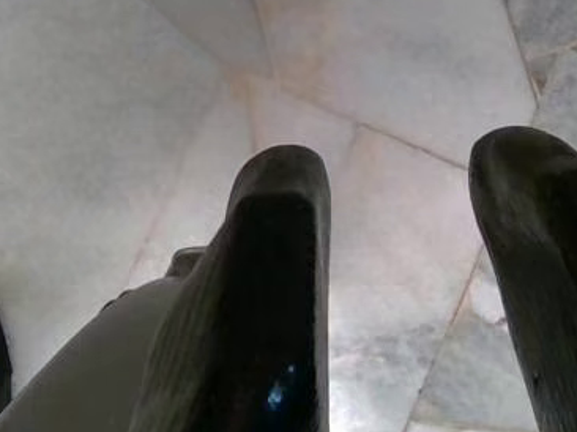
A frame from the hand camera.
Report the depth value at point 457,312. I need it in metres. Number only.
0.655
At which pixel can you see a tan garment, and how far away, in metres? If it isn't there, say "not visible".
not visible
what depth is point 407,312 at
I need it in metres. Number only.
0.659
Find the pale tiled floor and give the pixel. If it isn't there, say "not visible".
363,18
